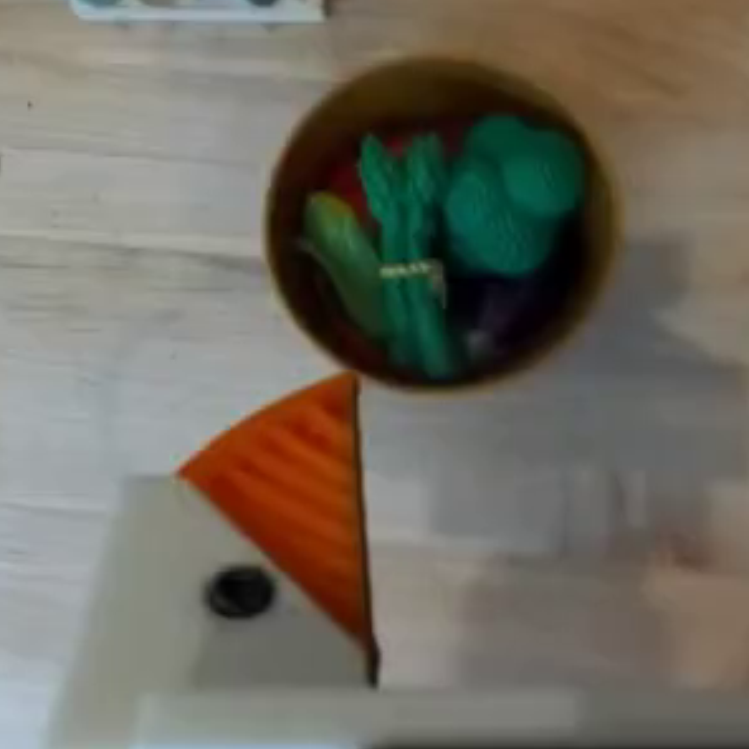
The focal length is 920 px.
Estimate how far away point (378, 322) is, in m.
0.389
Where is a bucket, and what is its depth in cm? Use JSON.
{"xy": [408, 94], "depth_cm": 38.5}
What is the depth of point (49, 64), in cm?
47.7
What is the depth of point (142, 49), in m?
0.472
